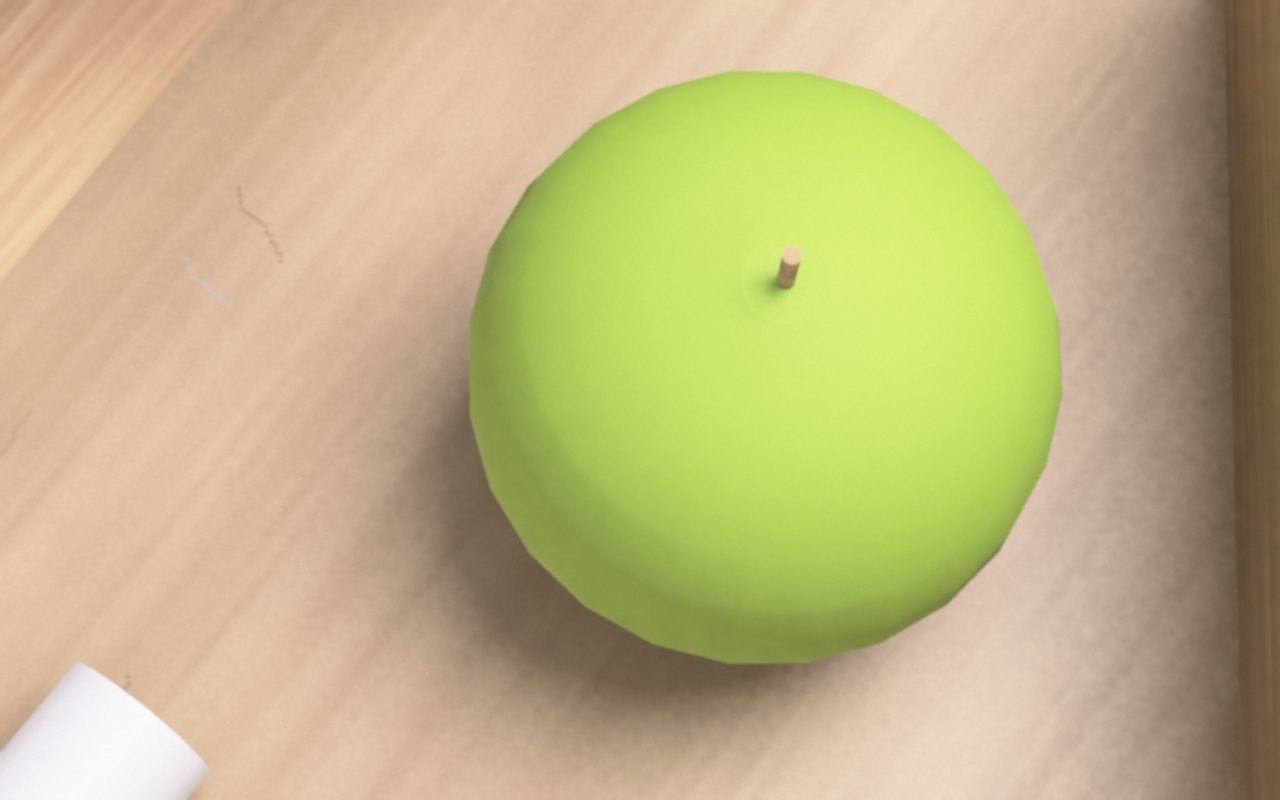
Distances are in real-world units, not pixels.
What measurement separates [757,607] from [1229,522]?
96mm

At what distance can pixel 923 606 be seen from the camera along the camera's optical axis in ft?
1.648

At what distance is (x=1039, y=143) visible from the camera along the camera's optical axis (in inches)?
22.40

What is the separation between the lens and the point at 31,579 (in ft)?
1.779

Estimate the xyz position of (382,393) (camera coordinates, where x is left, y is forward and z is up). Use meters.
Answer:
(0.039, 0.553, 0.001)

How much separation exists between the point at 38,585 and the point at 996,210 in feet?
0.502

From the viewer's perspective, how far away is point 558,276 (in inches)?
19.26

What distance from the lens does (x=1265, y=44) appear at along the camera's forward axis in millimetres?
544

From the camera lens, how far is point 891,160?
492 millimetres

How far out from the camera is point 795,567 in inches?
19.09

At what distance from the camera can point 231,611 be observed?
542mm

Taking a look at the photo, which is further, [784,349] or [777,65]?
[777,65]

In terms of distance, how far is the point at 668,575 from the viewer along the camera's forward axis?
0.489 metres

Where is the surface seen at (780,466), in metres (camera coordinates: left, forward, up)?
(-0.018, 0.478, -0.009)

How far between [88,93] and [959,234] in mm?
150

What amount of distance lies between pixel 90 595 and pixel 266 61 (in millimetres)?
88

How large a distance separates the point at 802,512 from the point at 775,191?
0.139ft

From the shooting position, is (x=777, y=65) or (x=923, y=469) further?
(x=777, y=65)

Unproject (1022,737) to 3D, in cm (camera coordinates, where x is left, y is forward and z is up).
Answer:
(-5.6, 54.2, -5.0)

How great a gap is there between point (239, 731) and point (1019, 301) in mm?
133
